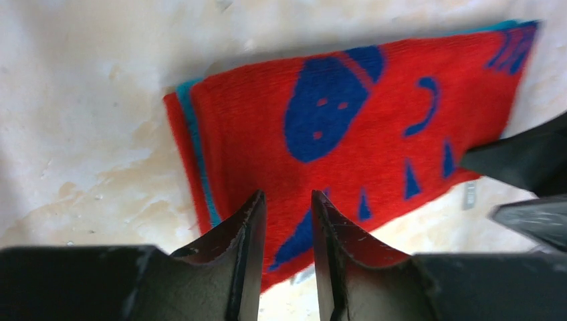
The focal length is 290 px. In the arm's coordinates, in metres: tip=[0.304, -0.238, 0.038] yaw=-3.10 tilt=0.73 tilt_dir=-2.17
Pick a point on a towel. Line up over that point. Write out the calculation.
Towel: at (353, 123)
Spot straight below the gripper: (282, 193)
Gap right in the image: about 0.043 m
Gap up in the image: about 0.035 m
Image right, in the arm's axes = (cos(yaw), sin(yaw)) = (cos(-3.10), sin(-3.10)) = (-0.999, -0.042)
Image up, in the arm's axes = (-sin(yaw), cos(yaw)) = (0.042, -0.999)
Move = gap right * image right + gap up * image up = 0.043 * (-0.999, -0.042) + 0.035 * (0.042, -0.999) = (-0.041, -0.037) m
New position = tip + move = (0.304, -0.238) + (-0.041, -0.037) = (0.263, -0.275) m
Distance to move = sqrt((-0.041)^2 + (-0.037)^2) = 0.055 m
Lined up before moving (within 0.02 m)? 0.055 >= 0.02, so no
